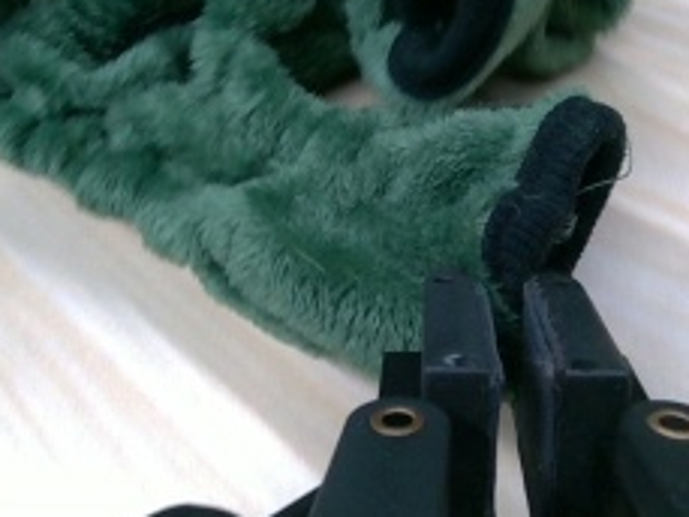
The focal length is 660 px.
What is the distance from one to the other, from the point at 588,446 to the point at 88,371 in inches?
5.43

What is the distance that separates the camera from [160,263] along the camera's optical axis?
189mm

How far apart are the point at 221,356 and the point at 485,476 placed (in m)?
0.104

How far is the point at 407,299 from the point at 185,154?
0.305 feet

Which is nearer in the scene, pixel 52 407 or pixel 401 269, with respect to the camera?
pixel 401 269

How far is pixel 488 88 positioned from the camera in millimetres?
199

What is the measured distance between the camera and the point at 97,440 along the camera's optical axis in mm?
161

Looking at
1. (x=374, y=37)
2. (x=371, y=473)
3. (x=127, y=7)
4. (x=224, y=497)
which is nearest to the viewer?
(x=371, y=473)

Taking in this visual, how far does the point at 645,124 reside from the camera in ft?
0.577

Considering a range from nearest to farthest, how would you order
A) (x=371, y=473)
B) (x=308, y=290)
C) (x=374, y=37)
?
(x=371, y=473) → (x=308, y=290) → (x=374, y=37)

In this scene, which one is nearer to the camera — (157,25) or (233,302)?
(233,302)

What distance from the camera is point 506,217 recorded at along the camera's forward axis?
0.094 m

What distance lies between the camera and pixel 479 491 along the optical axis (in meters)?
0.073

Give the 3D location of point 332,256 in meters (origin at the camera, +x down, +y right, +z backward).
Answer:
(0.000, -0.002, -0.117)

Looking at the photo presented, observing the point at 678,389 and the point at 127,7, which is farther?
the point at 127,7

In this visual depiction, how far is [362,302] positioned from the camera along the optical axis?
4.32 inches

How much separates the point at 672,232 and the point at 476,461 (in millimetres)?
109

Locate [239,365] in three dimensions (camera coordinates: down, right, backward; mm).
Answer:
(26, -25, -163)

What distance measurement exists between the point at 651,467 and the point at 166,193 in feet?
0.463

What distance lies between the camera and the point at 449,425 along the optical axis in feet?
0.216

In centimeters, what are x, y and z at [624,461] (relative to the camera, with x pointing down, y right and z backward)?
(2.1, 2.9, -6.4)

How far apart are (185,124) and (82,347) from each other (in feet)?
0.207

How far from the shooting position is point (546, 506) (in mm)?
73
